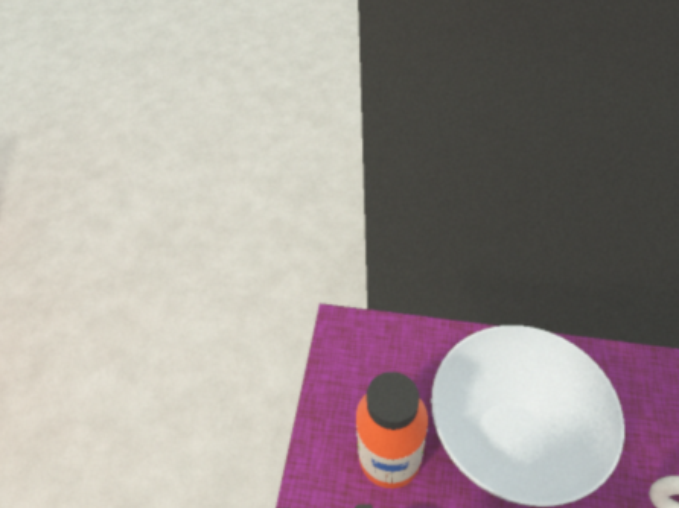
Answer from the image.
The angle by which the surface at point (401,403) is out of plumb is 90°.
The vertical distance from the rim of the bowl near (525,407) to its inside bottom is 51 millimeters.
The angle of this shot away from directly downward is 35°.
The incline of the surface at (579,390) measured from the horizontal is 57°.
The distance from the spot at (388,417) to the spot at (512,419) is 148 millimeters.
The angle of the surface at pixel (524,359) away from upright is 36°.
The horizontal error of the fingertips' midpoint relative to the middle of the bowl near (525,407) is 166 millimeters.
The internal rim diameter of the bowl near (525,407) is 116 millimeters.
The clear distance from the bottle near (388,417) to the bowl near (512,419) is 7 millimeters.
